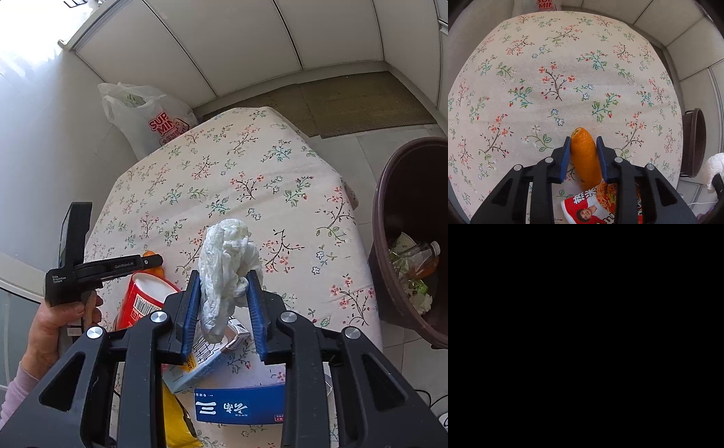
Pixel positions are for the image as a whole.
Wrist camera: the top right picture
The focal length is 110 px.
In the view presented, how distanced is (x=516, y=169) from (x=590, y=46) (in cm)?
20.2

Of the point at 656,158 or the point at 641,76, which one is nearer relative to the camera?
the point at 656,158

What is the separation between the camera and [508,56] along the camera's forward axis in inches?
4.90

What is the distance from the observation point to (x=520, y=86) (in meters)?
0.124

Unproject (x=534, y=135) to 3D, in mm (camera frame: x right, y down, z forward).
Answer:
(-60, 26, 118)

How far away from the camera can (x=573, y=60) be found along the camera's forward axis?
14.8 centimetres

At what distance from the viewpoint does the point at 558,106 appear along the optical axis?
0.131 m

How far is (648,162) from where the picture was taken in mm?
148

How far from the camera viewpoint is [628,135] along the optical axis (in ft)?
0.482

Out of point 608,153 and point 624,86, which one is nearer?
point 608,153

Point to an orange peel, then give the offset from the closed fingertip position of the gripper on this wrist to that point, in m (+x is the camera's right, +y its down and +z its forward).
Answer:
[584, 155], offset (0.001, 0.009, -0.023)

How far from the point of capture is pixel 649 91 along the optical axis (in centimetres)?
17.5

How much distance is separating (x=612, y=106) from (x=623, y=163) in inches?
3.56

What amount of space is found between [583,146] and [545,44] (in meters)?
0.170

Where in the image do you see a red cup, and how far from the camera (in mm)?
(590, 204), 67 mm

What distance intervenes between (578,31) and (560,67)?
0.330 ft

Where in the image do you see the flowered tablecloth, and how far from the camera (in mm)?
(568, 60), 146 mm

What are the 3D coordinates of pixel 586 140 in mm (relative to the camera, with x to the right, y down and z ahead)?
(2, 28, 112)

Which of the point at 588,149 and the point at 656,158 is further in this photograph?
the point at 656,158

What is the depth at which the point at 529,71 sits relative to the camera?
13.0 cm
